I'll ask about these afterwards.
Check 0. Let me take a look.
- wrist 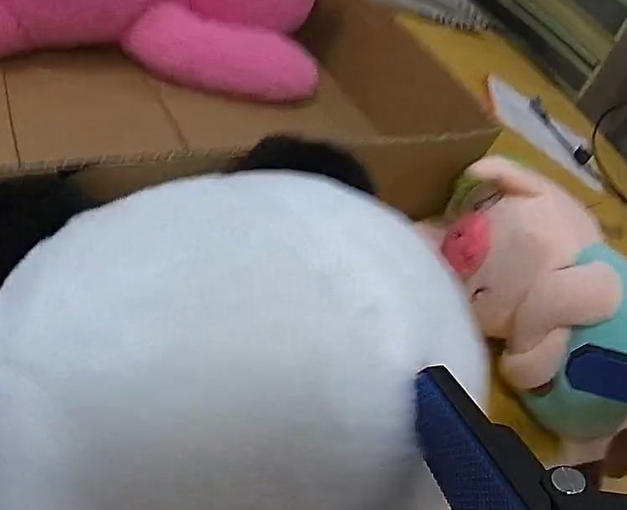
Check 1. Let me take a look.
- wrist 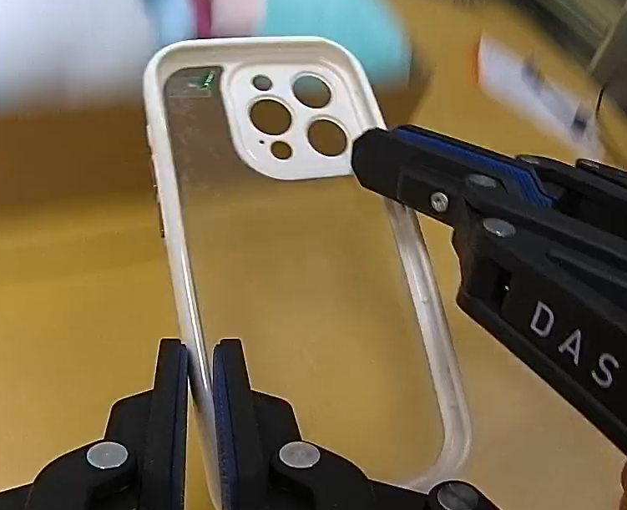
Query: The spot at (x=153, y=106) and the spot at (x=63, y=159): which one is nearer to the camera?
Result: The nearer one is the spot at (x=153, y=106).
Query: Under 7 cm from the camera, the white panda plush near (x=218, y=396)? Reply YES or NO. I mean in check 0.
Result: NO
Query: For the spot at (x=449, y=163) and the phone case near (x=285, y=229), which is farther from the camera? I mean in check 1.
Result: The phone case near (x=285, y=229) sits farther back.
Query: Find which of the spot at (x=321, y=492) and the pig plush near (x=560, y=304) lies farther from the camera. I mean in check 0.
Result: I'd go with the pig plush near (x=560, y=304).
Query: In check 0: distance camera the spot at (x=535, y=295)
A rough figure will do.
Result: Depth: 25 cm.
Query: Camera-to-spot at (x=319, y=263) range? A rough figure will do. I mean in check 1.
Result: 16 cm from the camera.
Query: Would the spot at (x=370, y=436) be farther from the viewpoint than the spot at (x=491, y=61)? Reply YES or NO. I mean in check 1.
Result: NO
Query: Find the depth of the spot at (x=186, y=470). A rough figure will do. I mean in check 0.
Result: Around 9 cm.
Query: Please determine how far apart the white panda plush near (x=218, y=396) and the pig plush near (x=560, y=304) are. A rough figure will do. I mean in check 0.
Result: My estimate is 20 cm.
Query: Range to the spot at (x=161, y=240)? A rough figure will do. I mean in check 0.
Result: The spot at (x=161, y=240) sits about 11 cm away.
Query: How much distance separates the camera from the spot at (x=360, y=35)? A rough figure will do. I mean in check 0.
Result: I'd estimate 39 cm.
